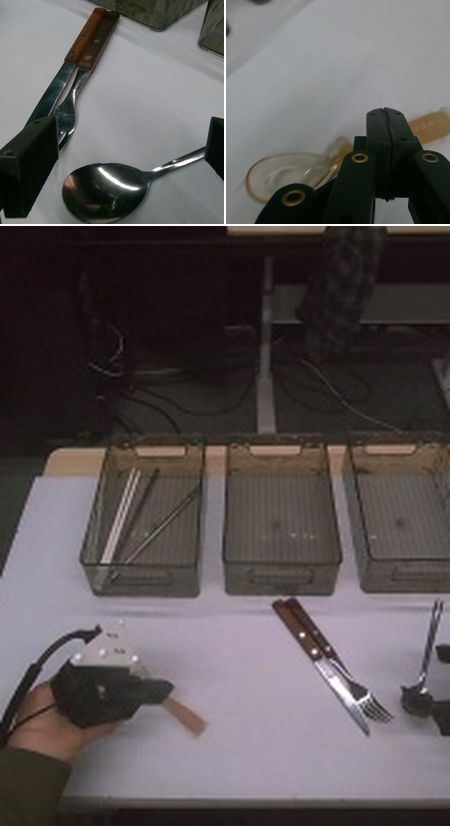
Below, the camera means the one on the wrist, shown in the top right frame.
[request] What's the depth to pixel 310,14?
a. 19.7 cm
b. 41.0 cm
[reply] a.
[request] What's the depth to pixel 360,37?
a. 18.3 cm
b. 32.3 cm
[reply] a.
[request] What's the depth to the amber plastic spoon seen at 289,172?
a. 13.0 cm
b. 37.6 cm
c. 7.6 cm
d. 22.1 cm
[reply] a.
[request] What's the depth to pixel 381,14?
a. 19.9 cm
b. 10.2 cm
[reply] a.
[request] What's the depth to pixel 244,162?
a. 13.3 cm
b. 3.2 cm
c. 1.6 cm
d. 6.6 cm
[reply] a.
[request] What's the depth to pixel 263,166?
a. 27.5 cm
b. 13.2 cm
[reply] b.
